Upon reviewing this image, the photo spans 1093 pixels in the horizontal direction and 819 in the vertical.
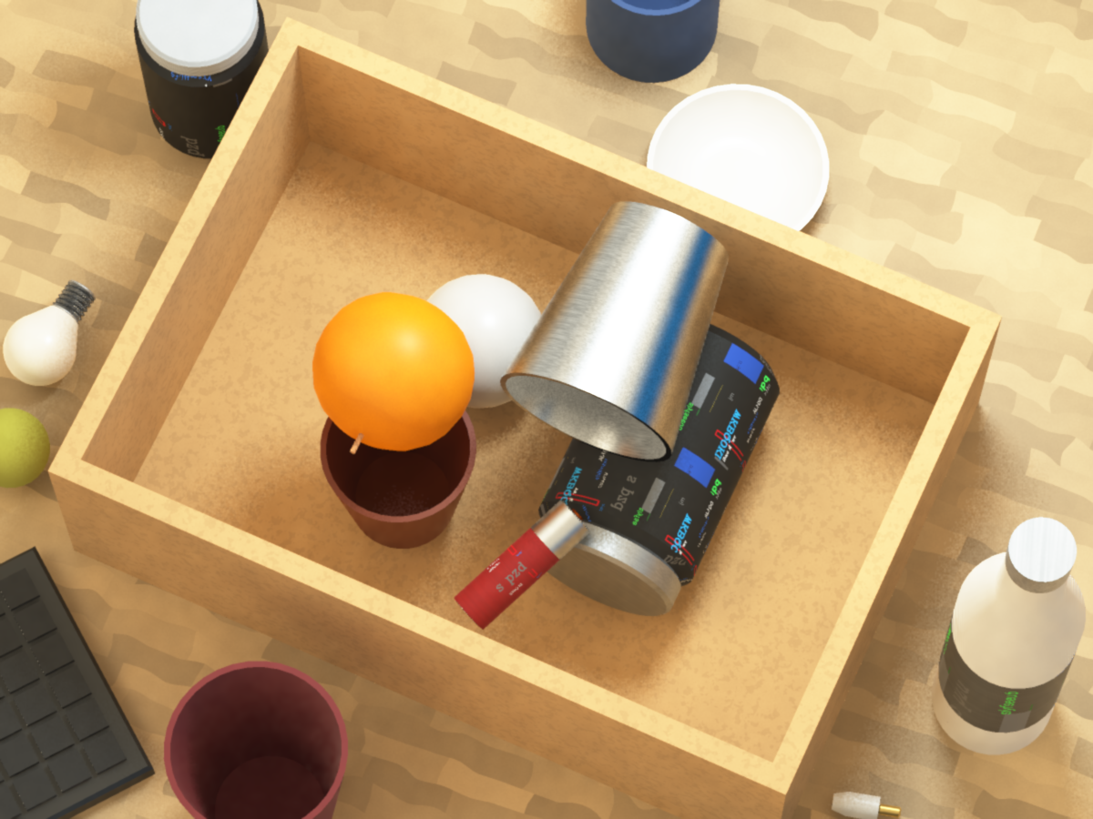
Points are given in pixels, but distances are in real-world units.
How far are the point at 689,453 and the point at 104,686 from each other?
12.16 inches

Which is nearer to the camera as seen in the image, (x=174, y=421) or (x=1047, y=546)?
(x=1047, y=546)

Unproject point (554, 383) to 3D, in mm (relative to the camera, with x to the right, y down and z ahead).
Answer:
(4, -13, 2085)

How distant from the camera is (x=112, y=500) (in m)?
2.041

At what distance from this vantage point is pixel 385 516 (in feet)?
6.827

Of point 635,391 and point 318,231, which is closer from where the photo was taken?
point 635,391

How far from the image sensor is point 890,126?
7.337 feet

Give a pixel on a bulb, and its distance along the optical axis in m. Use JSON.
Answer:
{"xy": [47, 338], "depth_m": 2.158}

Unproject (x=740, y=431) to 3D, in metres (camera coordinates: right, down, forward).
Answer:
(0.094, 0.011, 2.107)

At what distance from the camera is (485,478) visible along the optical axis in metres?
2.167

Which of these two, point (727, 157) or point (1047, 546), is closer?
point (1047, 546)

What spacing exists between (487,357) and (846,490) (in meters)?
0.195

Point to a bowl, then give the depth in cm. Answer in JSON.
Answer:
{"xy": [745, 151], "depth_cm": 222.7}

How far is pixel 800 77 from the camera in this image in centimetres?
224.6

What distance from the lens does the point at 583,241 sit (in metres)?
2.190

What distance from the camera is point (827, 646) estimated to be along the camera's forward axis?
2.015 meters

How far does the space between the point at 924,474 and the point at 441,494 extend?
0.850ft

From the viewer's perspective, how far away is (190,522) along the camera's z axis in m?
2.036

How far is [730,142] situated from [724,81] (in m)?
0.037
